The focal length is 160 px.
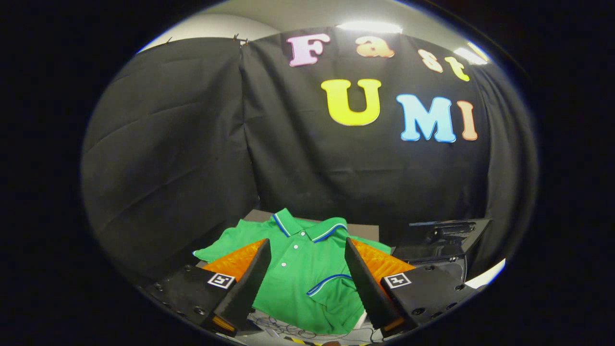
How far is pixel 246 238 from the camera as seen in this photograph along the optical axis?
34.5 centimetres

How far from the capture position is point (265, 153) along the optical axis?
875 millimetres

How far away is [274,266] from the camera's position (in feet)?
0.877

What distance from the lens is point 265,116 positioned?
79.7 cm

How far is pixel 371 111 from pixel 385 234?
91.4 cm

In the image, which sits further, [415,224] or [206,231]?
[206,231]

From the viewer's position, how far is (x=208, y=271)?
0.204 feet

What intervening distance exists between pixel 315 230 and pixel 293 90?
80.6 centimetres

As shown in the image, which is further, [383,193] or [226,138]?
[383,193]

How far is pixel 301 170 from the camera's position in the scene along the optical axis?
0.913m

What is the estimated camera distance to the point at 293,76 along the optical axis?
2.292 feet

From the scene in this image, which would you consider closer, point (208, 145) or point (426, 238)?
point (426, 238)

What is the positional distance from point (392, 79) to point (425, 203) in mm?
881

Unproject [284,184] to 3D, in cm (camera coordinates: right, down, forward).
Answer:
(-16.5, 3.6, 94.7)

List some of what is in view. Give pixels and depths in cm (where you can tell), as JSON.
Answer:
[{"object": "grey board", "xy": [363, 229], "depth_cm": 36.3}, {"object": "green polo shirt", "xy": [300, 269], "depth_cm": 25.6}, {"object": "black cloth wall", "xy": [192, 144], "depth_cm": 58.6}, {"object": "raised black lid", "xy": [444, 235]}]

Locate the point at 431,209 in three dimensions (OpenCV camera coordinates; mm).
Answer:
(796, 227, 811)

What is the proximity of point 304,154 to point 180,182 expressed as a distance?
2.240 feet
